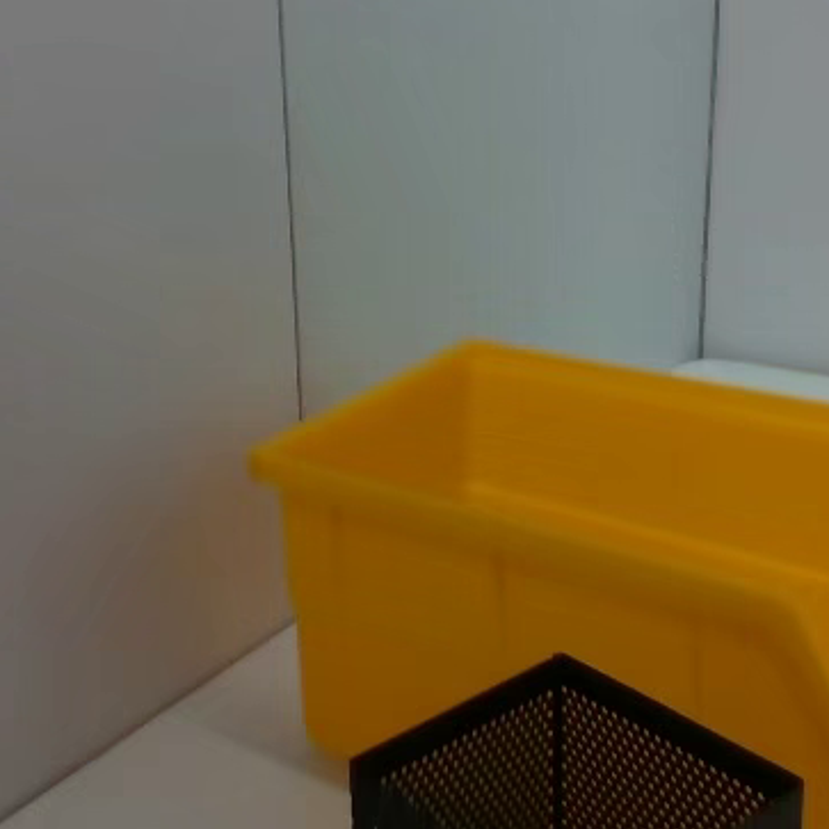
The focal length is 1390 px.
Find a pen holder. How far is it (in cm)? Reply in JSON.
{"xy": [569, 779], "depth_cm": 36.1}
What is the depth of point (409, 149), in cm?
61.2
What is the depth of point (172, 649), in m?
0.54
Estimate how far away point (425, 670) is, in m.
0.45
